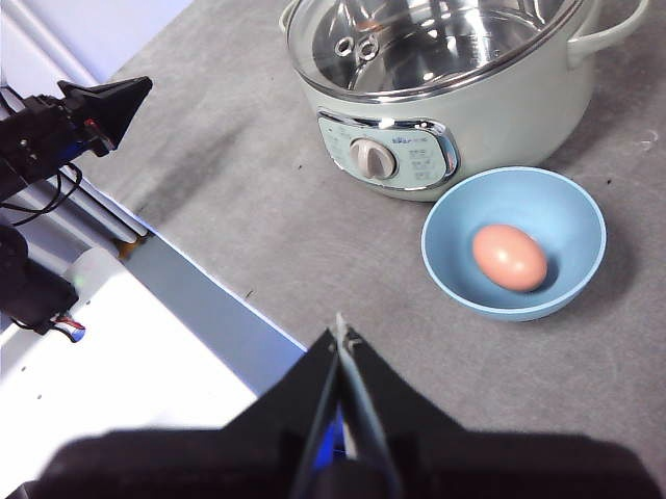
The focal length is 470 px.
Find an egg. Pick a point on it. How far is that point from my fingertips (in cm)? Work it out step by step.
Where the fingertips would meet: pixel (340, 338), depth ≈ 13.4 cm
Egg: pixel (511, 258), depth ≈ 33.3 cm
Ahead = object depth − fingertip depth = 33.3 − 13.4 = 19.9 cm
Right of the fingertips ≈ 12.0 cm
Down from the fingertips ≈ -1.9 cm
Distance = √(ahead² + right² + down²) = √(19.9² + 12.0² + (-1.9)²) = 23.3 cm
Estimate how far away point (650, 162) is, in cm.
37.9
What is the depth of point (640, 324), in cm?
31.9
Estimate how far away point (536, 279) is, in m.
0.328
